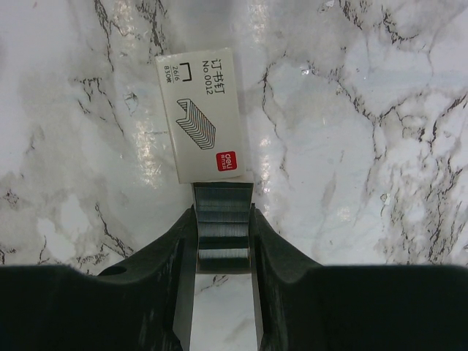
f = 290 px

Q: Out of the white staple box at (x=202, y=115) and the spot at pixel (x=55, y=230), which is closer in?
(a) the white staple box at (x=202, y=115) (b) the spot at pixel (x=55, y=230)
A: a
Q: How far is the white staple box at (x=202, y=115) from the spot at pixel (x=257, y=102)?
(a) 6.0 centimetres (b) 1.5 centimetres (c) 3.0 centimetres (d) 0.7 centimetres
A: c
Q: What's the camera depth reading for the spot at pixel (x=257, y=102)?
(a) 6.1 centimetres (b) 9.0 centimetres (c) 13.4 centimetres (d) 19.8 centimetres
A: c
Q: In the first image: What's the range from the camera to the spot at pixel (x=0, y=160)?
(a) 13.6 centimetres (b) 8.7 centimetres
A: a
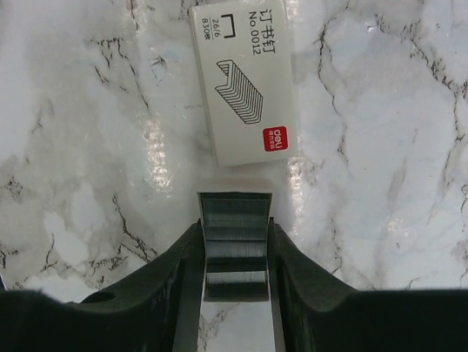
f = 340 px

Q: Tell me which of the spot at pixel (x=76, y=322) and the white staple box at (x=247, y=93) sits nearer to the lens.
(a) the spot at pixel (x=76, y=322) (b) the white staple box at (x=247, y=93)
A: a
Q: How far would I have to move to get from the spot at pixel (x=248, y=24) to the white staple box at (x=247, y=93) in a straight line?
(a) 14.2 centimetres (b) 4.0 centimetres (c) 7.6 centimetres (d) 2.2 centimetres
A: d
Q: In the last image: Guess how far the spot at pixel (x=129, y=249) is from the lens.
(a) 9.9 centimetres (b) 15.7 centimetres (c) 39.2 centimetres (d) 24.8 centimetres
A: b
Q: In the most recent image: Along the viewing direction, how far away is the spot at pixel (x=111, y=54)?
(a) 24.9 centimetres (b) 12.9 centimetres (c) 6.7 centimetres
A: b
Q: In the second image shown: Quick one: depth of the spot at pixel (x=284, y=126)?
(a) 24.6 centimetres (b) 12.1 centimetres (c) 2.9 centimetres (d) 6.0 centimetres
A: b
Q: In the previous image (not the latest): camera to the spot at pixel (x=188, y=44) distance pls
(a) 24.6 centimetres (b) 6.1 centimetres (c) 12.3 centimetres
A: c
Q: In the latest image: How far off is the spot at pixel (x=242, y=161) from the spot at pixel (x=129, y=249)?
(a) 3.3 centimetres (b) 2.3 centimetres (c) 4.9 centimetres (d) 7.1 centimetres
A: d
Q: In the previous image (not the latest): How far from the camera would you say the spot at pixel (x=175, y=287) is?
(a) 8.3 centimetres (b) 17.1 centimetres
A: a
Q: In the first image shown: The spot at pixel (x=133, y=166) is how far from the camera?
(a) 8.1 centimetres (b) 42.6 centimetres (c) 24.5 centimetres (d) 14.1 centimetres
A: d
